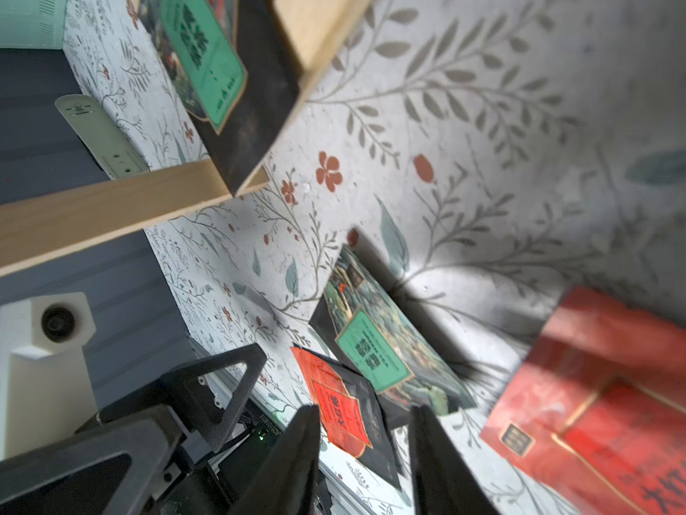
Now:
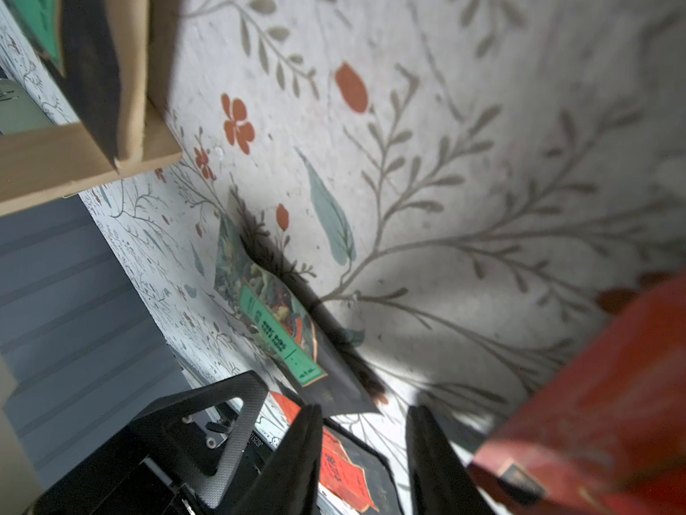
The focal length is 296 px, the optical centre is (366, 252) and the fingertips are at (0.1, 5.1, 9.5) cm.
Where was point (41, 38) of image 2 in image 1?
[209, 110]
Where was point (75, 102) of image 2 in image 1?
[215, 149]
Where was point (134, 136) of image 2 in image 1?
[252, 174]
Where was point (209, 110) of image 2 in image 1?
[306, 159]
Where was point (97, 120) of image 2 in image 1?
[235, 165]
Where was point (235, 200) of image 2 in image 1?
[311, 221]
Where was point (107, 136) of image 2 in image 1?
[239, 176]
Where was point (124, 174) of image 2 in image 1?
[234, 197]
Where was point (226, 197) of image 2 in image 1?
[303, 218]
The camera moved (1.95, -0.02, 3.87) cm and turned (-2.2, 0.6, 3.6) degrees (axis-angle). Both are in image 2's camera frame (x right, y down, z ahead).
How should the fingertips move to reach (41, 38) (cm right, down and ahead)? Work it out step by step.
Match in image 1: (209, 110)
Lens distortion: small
With the camera's turn undone = (209, 110) rotated by (2.2, -0.6, -3.6) degrees = (193, 105)
Shift in x = 193 − 41 = 152 px
Pixels from centre = 193 − 366 = -173 px
Depth = (focal length × move right − pixels from centre × move ahead) ÷ shift = (296 × 1.95 − (-173) × 3.87) ÷ 152 = (577.2 − (-669.51)) ÷ 152 = 1246.71 ÷ 152 = 8.2 cm
Right of the camera ≈ -9.1 cm
Down from the camera ≈ -5.6 cm
From the fingertips = (right, down, depth) − fingertips = (-9.1, -5.6, 8.2) − (0.1, 5.1, 9.5) = (-9.2, -10.7, -1.3) cm
Is that point where the fingertips would close? no
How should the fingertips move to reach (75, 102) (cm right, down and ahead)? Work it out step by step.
Match in image 1: (215, 149)
Lens distortion: small
With the camera's turn undone = (215, 149) rotated by (2.2, -0.6, -3.6) degrees = (202, 146)
Shift in x = 202 − 75 = 127 px
Pixels from centre = 202 − 366 = -164 px
Depth = (focal length × move right − pixels from centre × move ahead) ÷ shift = (296 × 1.95 − (-164) × 3.87) ÷ 127 = (577.2 − (-634.68)) ÷ 127 = 1211.88 ÷ 127 = 9.5 cm
Right of the camera ≈ -9.4 cm
Down from the camera ≈ -4.5 cm
From the fingertips = (right, down, depth) − fingertips = (-9.4, -4.5, 9.5) − (0.1, 5.1, 9.5) = (-9.5, -9.6, 0.0) cm
Is that point where the fingertips would close? no
